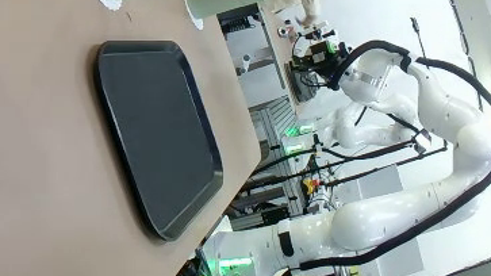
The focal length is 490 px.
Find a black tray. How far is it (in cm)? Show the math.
Location: (145, 84)
Edge pixels: (130, 42), (191, 217)
Span in the image = sqrt((191 - 130)**2 + (217 - 42)**2) = 185 px
Physical span ~ 27.4 cm
Depth = focal length * physical span / span in the image = 490 * 27.4 / 185 = 72.6 cm
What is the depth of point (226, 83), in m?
1.215
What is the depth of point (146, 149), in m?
0.667
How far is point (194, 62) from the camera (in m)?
1.002
